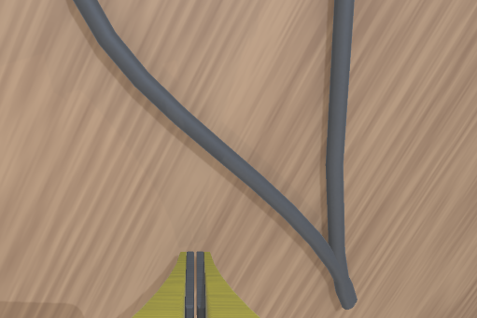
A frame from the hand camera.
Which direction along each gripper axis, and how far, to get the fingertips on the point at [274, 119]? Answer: Right 1.0 inches, up 1.7 inches, forward 0.5 inches
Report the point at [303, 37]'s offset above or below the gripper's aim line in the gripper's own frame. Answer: Up 2.7 inches
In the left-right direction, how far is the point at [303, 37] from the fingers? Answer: Right 1.3 inches
